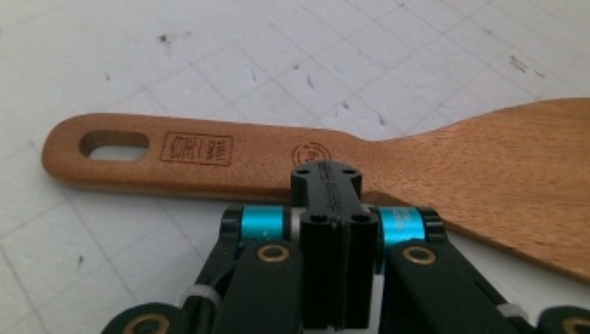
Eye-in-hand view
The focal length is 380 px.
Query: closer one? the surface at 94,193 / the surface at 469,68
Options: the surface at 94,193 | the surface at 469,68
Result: the surface at 94,193
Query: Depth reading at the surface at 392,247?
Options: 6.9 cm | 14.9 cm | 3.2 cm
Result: 6.9 cm
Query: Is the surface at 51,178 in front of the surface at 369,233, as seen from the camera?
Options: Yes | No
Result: No
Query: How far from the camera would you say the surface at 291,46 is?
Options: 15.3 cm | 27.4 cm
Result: 15.3 cm
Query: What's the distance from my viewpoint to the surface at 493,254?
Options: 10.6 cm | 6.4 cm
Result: 10.6 cm
